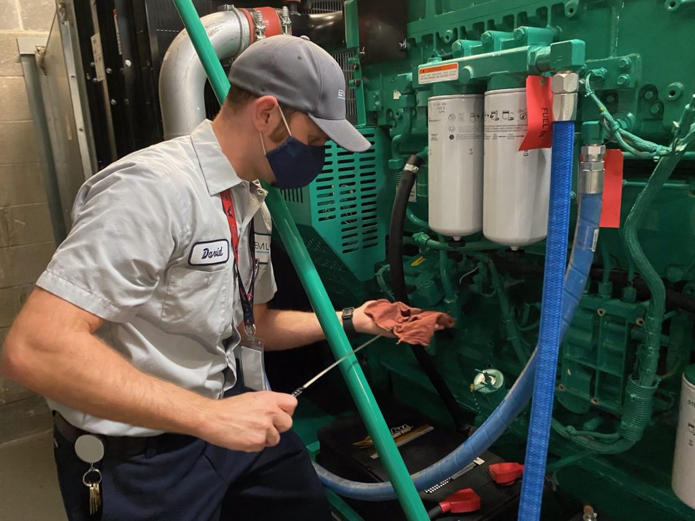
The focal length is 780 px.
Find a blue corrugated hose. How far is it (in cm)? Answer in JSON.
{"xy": [514, 394], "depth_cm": 127.2}
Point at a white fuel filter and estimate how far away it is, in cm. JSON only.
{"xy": [513, 174], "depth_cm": 126.7}
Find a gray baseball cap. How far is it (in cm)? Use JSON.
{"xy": [300, 83], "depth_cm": 119.0}
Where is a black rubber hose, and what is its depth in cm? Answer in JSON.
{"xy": [403, 290], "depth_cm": 157.2}
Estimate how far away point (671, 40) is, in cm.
119.6
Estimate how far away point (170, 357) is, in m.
1.237
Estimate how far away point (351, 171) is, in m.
1.711
